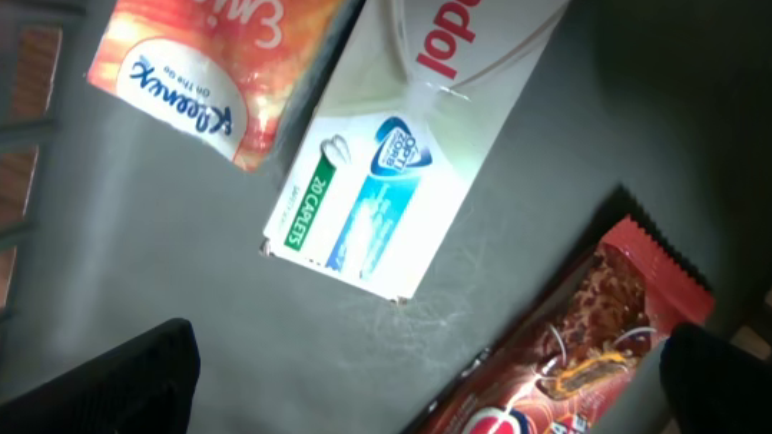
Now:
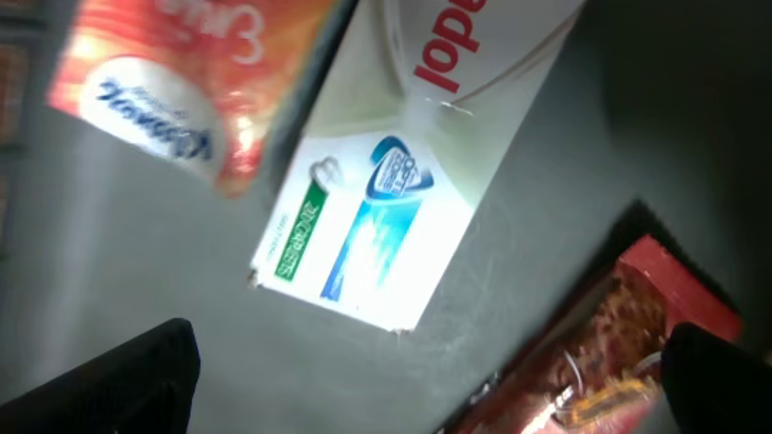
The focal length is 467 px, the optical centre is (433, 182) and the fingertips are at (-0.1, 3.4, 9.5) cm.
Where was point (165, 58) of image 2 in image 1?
[194, 41]
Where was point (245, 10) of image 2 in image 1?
[267, 0]
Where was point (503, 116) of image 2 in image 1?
[496, 101]
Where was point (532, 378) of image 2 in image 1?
[519, 351]
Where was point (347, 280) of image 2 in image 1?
[350, 250]
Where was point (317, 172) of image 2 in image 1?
[327, 148]
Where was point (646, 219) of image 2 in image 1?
[628, 204]
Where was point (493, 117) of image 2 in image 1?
[488, 101]
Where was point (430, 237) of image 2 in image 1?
[428, 210]
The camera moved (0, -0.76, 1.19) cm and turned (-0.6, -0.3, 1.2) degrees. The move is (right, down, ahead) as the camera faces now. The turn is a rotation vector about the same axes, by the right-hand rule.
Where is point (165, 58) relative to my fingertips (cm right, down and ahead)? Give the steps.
Match in image 1: (194, 41)
Lens distortion: small
Corrected for the turn = (194, 41) rotated by (0.6, 0.3, -1.2) degrees = (193, 41)
Disparity in x = 193 - 165 = 28 px
Pixels from centre = 193 - 433 = -240 px
Depth = (focal length × move right - pixels from centre × move ahead) / disparity = (467 × 0 - (-240) × 1.19) / 28 = (0 - (-285.6)) / 28 = 285.6 / 28 = 10.2 cm
Right of the camera = (x - centre x) × depth / focal length = (165 - 433) × 10.2 / 467 = -5.9 cm
Down from the camera = (y - centre y) × depth / focal length = (58 - 182) × 10.2 / 467 = -2.7 cm
From the fingertips = (right, down, depth) - fingertips = (-5.9, -2.7, 10.2) - (-0.1, 3.4, 9.5) = (-5.8, -6.1, 0.7) cm
Between the fingers? no
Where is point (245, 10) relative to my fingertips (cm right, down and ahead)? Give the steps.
Match in image 1: (267, 0)
Lens distortion: small
Corrected for the turn = (267, 0) rotated by (0.6, 0.3, -1.2) degrees = (265, -2)
Disparity in x = 265 - 245 = 20 px
Pixels from centre = 265 - 433 = -168 px
Depth = (focal length × move right - pixels from centre × move ahead) / disparity = (467 × 0 - (-168) × 1.19) / 20 = (0 - (-199.92)) / 20 = 199.92 / 20 = 10.0 cm
Right of the camera = (x - centre x) × depth / focal length = (245 - 433) × 10.0 / 467 = -4.0 cm
Down from the camera = (y - centre y) × depth / focal length = (10 - 182) × 10.0 / 467 = -3.7 cm
From the fingertips = (right, down, depth) - fingertips = (-4.0, -3.7, 10.0) - (-0.1, 3.4, 9.5) = (-3.9, -7.1, 0.5) cm
Between the fingers? no
